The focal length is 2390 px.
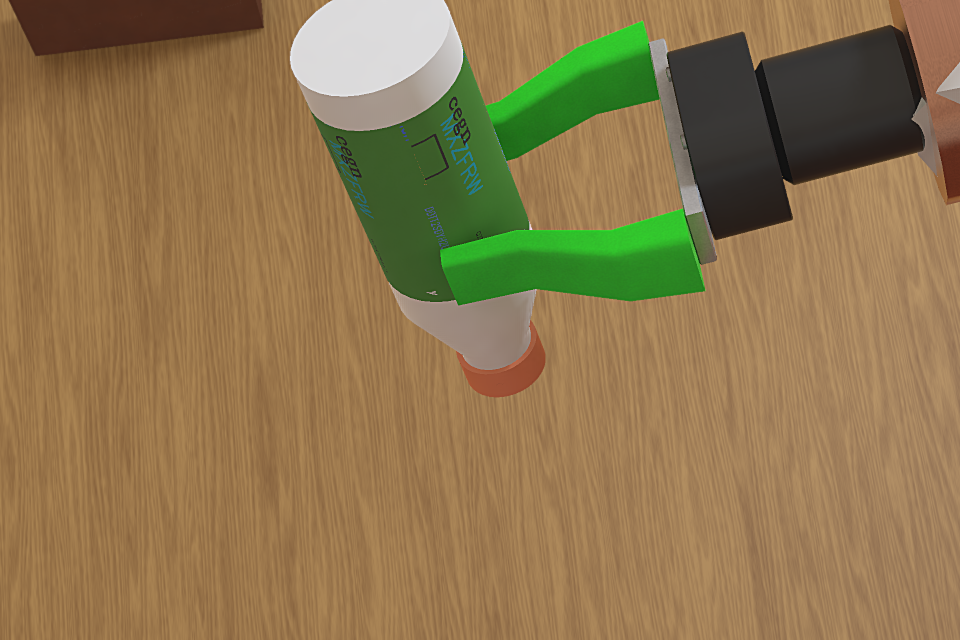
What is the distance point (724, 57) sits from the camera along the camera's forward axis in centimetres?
78.4

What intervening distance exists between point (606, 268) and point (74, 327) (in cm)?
126.2

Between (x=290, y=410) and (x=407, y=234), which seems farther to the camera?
(x=290, y=410)

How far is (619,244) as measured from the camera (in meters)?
0.758

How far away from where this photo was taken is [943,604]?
1843 millimetres

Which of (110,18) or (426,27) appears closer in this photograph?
(426,27)

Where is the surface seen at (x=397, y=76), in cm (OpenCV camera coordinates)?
(-2.5, -7.5, 73.4)

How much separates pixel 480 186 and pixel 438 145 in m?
0.027

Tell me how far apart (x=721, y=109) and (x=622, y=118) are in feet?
4.088

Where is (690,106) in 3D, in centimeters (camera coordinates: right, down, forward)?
(6.8, -6.9, 77.3)

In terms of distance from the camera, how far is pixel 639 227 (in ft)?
2.492

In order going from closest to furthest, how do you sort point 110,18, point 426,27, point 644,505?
point 426,27
point 644,505
point 110,18

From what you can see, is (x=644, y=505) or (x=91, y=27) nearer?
(x=644, y=505)

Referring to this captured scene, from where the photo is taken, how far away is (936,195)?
6.456 feet

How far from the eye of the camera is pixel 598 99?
2.720 feet

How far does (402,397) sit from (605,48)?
3.683ft

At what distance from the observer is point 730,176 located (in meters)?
0.765

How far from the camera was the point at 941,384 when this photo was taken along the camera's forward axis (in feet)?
6.259

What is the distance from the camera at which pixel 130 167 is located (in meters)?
2.017

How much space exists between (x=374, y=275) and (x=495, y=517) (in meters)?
0.232

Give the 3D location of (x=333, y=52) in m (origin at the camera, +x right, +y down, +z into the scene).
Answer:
(-0.046, -0.084, 0.751)

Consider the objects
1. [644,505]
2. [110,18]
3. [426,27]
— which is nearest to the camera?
[426,27]
